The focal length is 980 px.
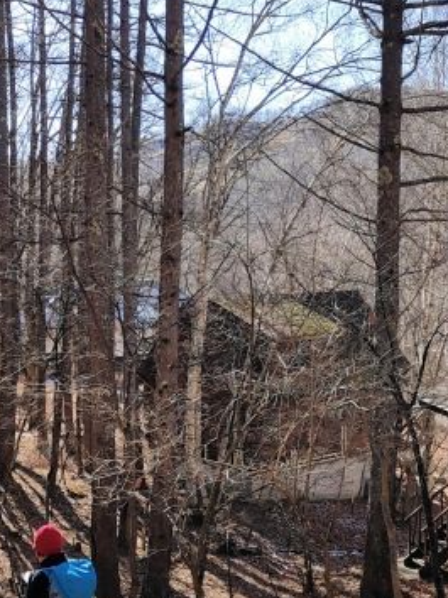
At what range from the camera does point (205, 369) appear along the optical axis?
20.5m

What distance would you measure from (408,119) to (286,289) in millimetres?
22691

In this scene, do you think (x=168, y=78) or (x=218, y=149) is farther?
(x=218, y=149)

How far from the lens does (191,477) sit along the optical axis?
11.3 m

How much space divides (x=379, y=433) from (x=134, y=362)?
3.15 m

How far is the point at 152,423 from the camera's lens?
11.8 m

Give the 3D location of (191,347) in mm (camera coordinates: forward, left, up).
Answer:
(16337, 541, -790)

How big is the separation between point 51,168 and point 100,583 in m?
9.68

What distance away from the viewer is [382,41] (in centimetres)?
1538

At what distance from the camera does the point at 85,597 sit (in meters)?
6.85

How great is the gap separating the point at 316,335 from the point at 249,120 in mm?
3837

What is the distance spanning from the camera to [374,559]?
1669 cm

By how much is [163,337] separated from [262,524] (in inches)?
537

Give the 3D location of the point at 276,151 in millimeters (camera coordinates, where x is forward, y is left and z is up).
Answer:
(19728, -1037, 2967)

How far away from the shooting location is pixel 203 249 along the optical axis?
45.6 feet

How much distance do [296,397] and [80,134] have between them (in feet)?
18.6

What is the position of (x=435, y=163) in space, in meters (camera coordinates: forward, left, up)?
(35.89, -7.55, 4.91)

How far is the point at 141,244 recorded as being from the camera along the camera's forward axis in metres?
15.4

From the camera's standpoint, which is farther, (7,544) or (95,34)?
(7,544)

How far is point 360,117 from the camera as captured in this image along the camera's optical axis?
23519 millimetres

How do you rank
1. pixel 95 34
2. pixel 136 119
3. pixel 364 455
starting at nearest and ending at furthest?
pixel 95 34 < pixel 136 119 < pixel 364 455

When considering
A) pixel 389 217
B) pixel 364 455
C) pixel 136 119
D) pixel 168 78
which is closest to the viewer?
pixel 168 78
